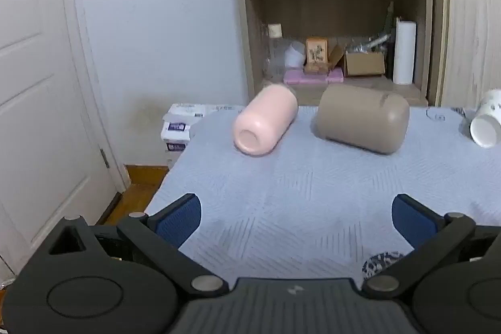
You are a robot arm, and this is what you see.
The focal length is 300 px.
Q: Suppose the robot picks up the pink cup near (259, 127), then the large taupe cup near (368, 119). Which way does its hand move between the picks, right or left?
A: right
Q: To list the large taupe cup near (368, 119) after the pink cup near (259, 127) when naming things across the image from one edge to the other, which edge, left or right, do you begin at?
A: left
